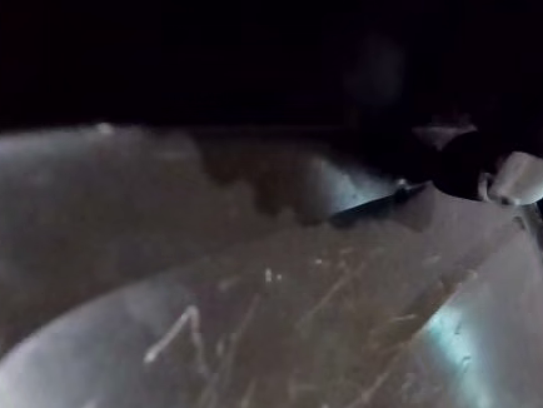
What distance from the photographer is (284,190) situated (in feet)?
0.319

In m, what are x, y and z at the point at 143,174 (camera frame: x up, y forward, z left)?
(0.005, 0.080, 0.024)

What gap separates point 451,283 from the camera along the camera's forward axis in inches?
4.90

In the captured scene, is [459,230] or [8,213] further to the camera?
[459,230]

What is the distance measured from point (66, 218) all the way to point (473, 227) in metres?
0.132

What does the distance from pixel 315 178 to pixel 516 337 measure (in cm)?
11.5

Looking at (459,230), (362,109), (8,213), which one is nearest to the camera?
(8,213)

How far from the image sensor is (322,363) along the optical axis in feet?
0.289

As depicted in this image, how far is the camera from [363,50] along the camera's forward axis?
0.085 m

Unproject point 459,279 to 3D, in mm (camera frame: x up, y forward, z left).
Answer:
(-26, 128, -67)

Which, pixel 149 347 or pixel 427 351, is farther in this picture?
pixel 427 351

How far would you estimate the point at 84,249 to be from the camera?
0.067m

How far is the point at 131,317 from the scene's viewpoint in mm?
67

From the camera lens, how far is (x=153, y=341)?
0.223 feet

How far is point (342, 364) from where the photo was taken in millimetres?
91

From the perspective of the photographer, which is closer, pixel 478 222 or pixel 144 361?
pixel 144 361

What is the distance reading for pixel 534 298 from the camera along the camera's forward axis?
0.528ft

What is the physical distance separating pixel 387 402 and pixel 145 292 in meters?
0.069

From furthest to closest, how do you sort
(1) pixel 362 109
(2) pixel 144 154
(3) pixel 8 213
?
(1) pixel 362 109 > (2) pixel 144 154 > (3) pixel 8 213

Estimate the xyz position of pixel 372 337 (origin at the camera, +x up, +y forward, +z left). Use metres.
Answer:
(-0.036, 0.099, -0.027)

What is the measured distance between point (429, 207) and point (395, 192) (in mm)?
17

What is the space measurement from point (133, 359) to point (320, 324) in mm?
44

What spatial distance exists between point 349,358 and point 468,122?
7.4 centimetres
